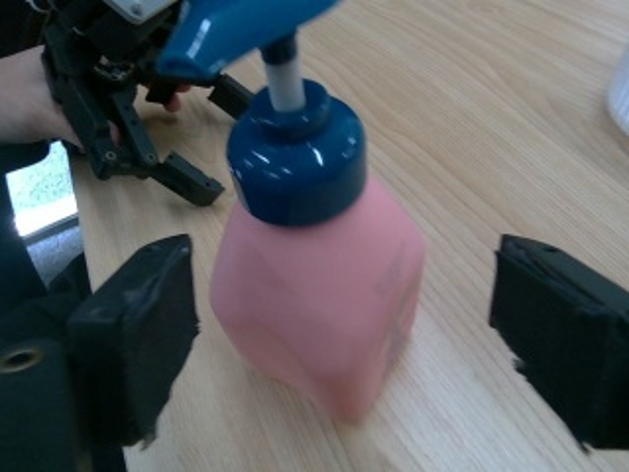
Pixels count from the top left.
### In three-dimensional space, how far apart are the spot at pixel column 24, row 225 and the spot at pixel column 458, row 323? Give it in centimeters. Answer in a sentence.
It comes to 131.0 centimeters.

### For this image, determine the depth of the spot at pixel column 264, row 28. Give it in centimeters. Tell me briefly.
Approximately 7.1 centimeters.

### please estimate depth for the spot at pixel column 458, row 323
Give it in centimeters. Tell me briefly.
21.1 centimeters from the camera.

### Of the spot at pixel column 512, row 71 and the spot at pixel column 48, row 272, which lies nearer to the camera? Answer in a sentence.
I'd say the spot at pixel column 512, row 71.

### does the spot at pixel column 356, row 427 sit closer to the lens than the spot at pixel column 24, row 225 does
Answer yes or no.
yes

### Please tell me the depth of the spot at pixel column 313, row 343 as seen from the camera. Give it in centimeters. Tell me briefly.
Roughly 13.3 centimeters.

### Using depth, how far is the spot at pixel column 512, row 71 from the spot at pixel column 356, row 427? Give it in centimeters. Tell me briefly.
29.6 centimeters or so.

